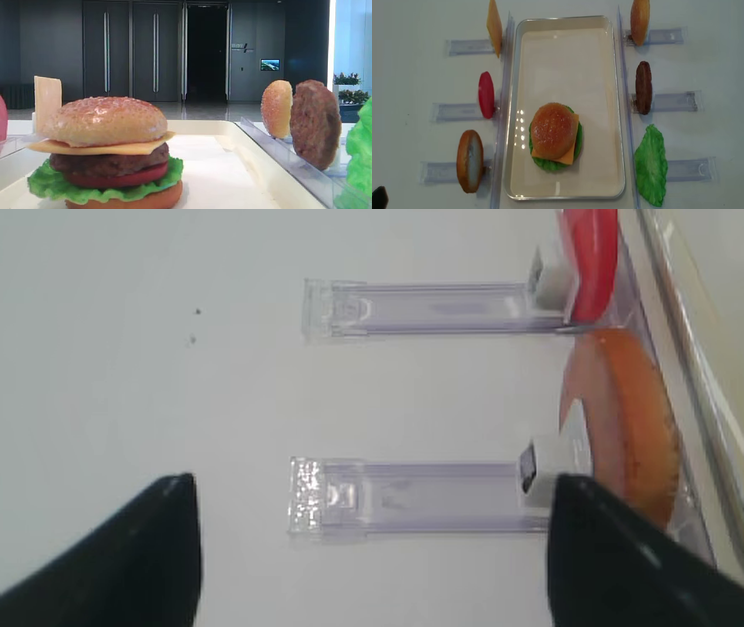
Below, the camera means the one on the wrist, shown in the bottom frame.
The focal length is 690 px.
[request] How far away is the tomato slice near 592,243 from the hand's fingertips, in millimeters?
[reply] approx. 230 mm
